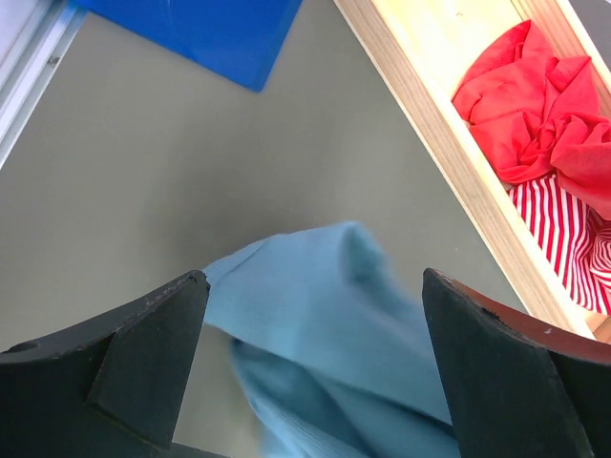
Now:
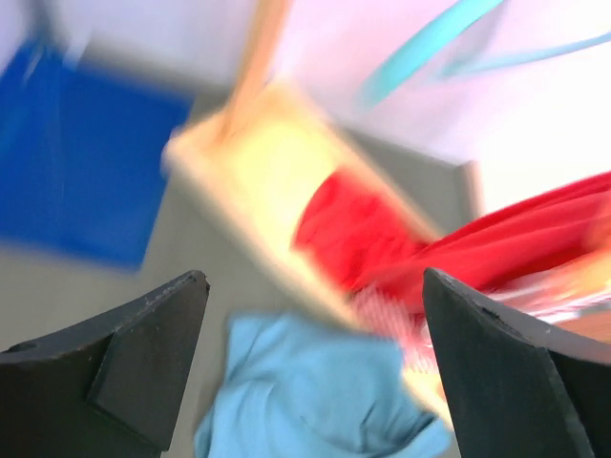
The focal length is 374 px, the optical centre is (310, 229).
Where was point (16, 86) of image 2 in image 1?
out of view
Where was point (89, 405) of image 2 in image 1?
on the gripper
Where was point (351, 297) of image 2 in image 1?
[511, 190]
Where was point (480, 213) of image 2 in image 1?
out of view
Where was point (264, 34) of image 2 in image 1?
out of view
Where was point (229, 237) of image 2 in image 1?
[375, 74]
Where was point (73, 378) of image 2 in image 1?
on the gripper
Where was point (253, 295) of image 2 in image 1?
[390, 154]
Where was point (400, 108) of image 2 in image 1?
out of view
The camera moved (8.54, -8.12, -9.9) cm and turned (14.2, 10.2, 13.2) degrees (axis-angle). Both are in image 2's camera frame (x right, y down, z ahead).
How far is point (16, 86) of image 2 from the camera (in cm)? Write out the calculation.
Match in image 1: out of view, so can't triangulate
Depth ≈ 52.4 cm
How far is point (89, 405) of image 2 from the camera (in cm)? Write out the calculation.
Match in image 1: it moves with the camera, so can't triangulate
Depth ≈ 7.3 cm
